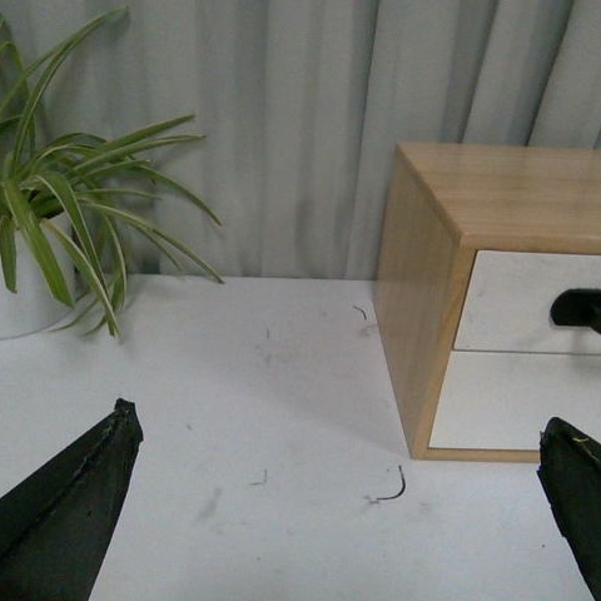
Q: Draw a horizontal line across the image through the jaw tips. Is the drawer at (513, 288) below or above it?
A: above
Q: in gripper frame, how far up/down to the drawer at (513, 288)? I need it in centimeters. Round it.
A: down: 9cm
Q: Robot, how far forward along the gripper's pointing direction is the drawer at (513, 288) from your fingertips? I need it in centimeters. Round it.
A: 22cm
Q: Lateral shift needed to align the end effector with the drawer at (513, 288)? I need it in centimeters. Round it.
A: right: 14cm
